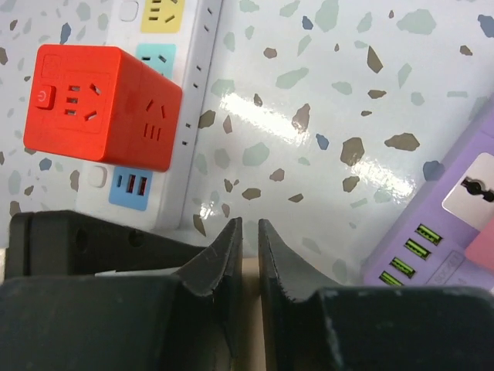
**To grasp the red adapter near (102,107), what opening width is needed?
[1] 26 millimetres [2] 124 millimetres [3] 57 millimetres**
[3]

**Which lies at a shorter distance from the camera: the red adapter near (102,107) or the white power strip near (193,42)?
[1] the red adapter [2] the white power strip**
[1]

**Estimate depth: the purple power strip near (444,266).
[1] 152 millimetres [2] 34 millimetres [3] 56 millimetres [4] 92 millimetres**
[1]

